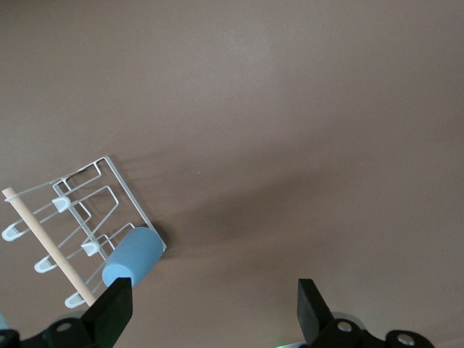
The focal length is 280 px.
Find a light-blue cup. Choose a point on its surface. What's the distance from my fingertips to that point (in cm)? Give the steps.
Where the fingertips would meet: at (216, 283), depth ≈ 16.4 cm
Light-blue cup: at (134, 257), depth ≈ 45.8 cm
Ahead = object depth − fingertip depth = 45.8 − 16.4 = 29.4 cm
Right of the fingertips ≈ -15.3 cm
Down from the fingertips ≈ 6.8 cm
Distance = √(ahead² + right² + down²) = √(29.4² + (-15.3)² + 6.8²) = 33.8 cm
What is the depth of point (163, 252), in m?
0.597
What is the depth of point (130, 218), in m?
0.580
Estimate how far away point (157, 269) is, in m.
0.611
